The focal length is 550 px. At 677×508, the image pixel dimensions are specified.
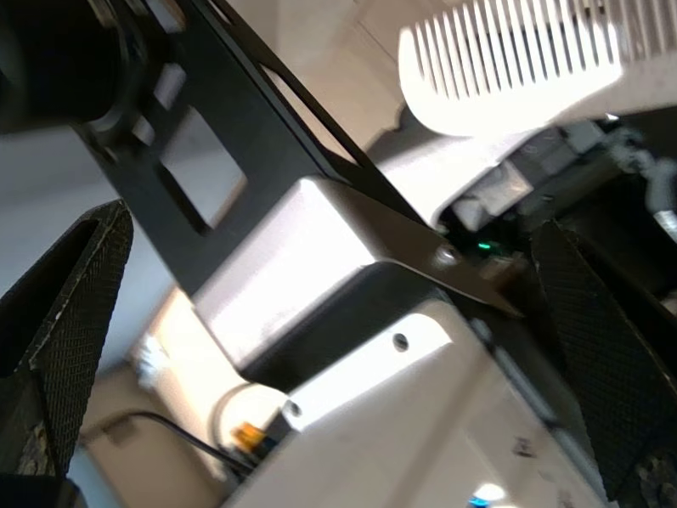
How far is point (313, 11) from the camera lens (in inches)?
42.20

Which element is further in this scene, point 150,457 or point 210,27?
point 150,457

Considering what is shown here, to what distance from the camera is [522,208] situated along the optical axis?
2.245 ft

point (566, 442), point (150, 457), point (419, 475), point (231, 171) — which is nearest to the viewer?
point (419, 475)

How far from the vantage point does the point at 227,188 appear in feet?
1.004

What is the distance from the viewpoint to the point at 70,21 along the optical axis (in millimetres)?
260

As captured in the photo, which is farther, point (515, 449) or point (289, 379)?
point (289, 379)

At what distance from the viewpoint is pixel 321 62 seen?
1095 millimetres

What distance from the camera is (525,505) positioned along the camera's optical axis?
21.8cm

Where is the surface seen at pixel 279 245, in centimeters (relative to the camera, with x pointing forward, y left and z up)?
(29.3, 3.3, 0.5)

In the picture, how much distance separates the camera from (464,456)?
21.0 cm

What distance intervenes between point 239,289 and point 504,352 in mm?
149

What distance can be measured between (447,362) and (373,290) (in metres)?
0.054

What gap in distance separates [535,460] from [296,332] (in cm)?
13.4

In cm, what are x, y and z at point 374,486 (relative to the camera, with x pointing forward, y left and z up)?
(18.2, -1.1, -7.6)

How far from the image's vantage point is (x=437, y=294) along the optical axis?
26.4cm

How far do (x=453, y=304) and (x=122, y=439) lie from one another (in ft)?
5.773
